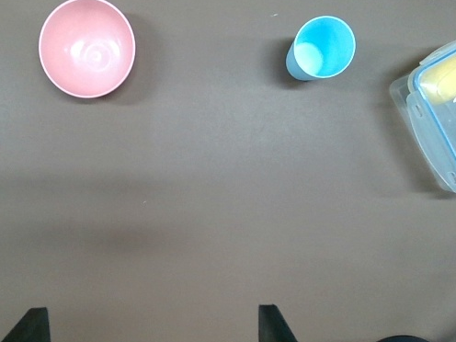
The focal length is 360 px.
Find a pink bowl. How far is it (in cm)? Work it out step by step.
Location: (87, 41)
Edge pixels: (39, 47), (134, 47)
Size in the image = 134 − 39 = 95 px
True size ≈ 13.3 cm
Distance = focal length × true size / size in the image = 360 × 13.3 / 95 = 50.4 cm
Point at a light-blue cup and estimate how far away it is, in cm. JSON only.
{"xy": [322, 50], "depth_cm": 50.7}
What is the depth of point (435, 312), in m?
0.554
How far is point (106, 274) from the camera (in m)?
0.574
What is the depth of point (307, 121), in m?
0.531
